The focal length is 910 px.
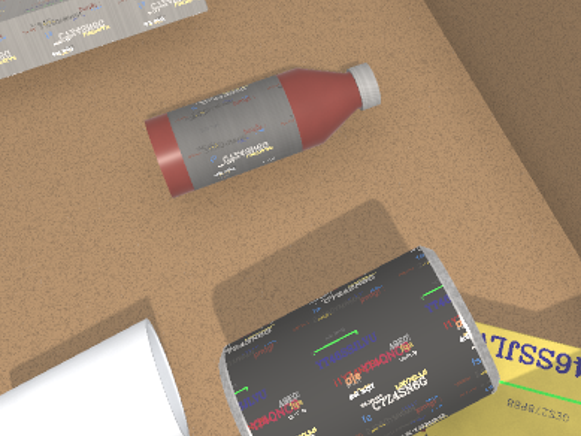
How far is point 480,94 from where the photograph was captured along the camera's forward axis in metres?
0.631

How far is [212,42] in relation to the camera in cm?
68.0

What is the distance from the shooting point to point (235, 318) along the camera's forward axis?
571 mm

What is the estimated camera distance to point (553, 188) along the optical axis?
0.564m

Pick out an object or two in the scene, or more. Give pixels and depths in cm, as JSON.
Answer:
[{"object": "can", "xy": [356, 372], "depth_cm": 39.2}, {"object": "bottle", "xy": [256, 124], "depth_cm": 58.0}, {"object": "box", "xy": [64, 18], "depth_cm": 60.3}]

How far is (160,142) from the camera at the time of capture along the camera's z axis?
22.67 inches

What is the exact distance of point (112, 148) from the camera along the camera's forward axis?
0.643 metres

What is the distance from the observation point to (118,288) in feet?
1.936

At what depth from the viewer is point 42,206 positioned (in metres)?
0.626
